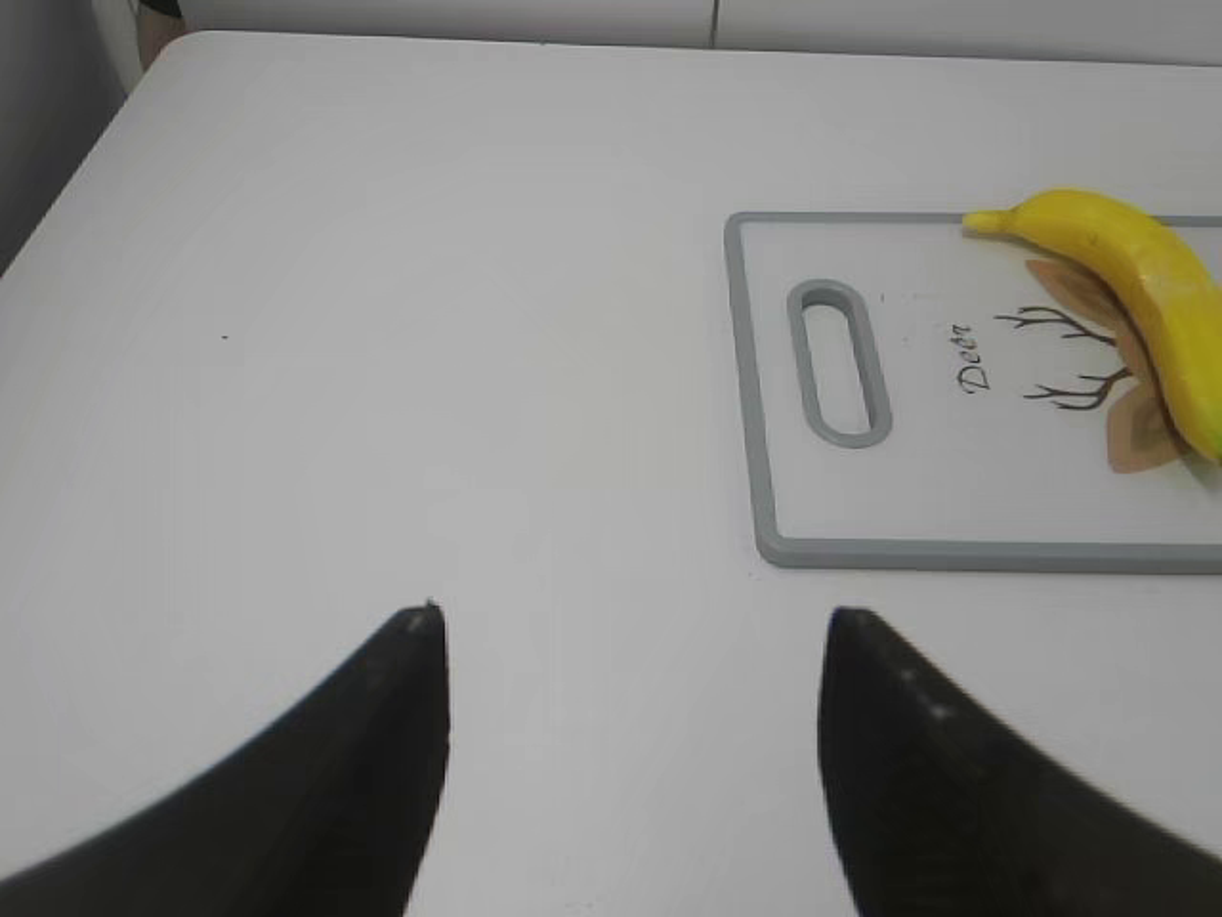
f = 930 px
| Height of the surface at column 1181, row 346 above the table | 0.031m |
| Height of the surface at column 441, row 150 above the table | 0.000m |
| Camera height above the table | 0.330m |
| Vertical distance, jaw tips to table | 0.217m |
